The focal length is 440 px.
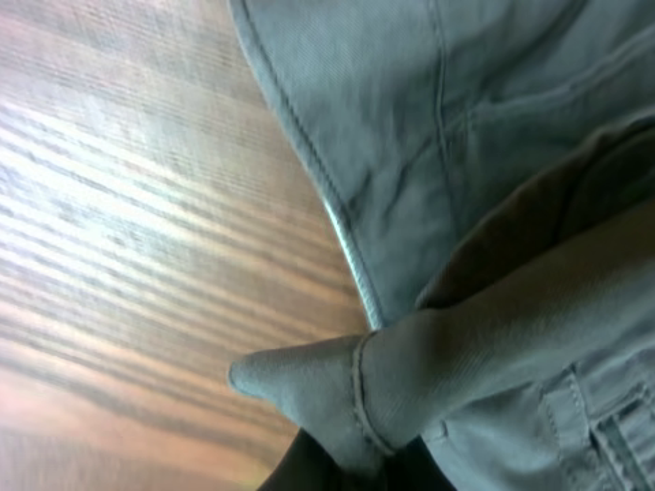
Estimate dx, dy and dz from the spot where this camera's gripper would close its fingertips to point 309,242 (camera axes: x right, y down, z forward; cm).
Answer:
(-1.3, -3.5, 5.6)

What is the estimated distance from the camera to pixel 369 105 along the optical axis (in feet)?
0.417

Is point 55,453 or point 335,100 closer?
point 335,100

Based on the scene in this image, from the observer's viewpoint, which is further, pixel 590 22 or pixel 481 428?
pixel 481 428

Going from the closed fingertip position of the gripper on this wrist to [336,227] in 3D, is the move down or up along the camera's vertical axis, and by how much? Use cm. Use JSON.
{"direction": "up", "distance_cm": 4.0}

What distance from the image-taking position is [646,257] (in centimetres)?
13.9

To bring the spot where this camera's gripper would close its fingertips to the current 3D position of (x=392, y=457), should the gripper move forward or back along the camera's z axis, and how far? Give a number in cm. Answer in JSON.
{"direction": "back", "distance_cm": 3.3}

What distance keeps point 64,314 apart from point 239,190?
87 mm

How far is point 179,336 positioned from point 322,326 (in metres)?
0.055

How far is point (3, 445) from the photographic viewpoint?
0.214 m

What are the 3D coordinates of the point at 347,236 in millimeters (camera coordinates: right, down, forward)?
(7, -3, 148)

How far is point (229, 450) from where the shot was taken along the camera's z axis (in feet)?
0.686

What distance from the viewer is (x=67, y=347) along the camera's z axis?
0.181m

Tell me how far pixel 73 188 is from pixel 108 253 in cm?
2.4

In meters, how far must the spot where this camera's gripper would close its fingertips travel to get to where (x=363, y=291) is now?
0.064

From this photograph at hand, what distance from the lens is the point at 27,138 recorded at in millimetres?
139

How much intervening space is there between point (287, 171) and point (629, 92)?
0.346ft

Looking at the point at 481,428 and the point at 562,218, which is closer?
the point at 562,218

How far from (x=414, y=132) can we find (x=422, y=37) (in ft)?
0.087

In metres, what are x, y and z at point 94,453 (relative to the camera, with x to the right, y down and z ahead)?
(-0.108, 0.097, 0.214)

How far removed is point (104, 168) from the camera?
5.60 inches

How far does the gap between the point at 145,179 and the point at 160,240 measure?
2.2 centimetres

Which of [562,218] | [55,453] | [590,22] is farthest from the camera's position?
[55,453]

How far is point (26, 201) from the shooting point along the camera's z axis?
0.491 ft

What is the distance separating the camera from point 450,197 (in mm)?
141

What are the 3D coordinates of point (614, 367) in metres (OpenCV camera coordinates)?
(0.115, 0.049, 0.167)

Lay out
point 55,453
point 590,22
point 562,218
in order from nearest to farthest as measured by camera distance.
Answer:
point 590,22, point 562,218, point 55,453
